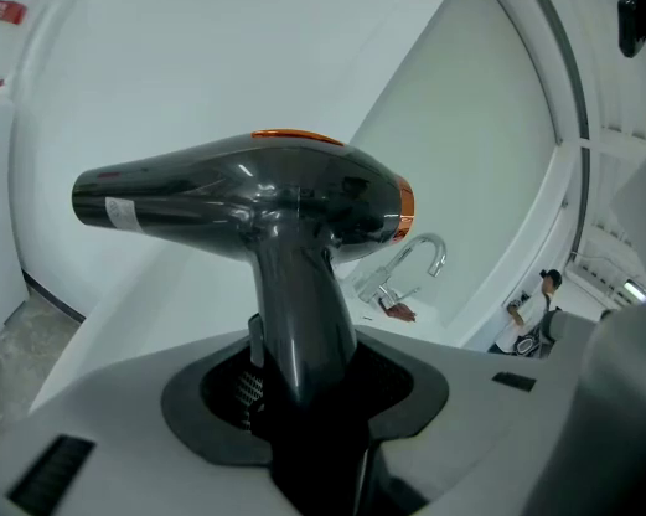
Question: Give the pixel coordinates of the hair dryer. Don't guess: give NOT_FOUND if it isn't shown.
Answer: x=264, y=211

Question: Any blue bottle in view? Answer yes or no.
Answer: No

